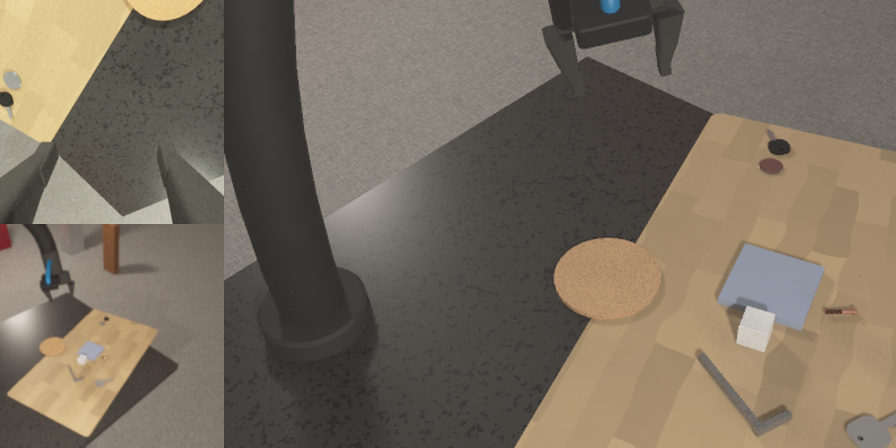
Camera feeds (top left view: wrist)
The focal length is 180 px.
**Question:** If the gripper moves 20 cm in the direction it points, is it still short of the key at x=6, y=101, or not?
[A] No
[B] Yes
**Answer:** A

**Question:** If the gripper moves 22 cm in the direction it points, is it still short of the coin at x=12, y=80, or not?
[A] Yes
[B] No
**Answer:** B

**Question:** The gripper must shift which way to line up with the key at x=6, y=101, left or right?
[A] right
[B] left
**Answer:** B

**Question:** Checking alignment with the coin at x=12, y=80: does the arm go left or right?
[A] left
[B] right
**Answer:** A

